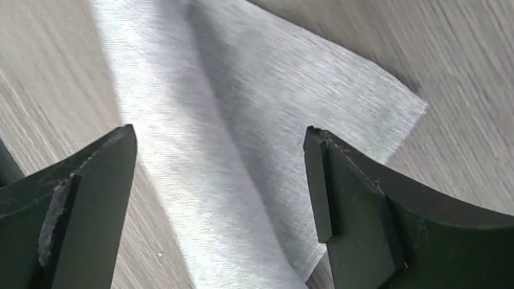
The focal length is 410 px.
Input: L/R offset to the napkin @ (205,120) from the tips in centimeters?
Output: 0.7 centimetres left.
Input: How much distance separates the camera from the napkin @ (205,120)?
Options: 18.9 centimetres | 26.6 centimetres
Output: 18.9 centimetres
